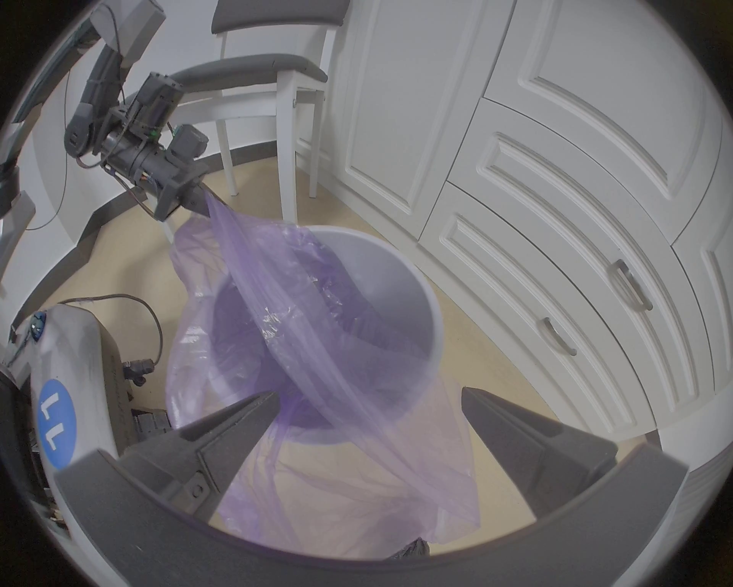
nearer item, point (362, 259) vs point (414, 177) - point (362, 259)
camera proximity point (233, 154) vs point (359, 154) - point (359, 154)
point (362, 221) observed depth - 66 centimetres
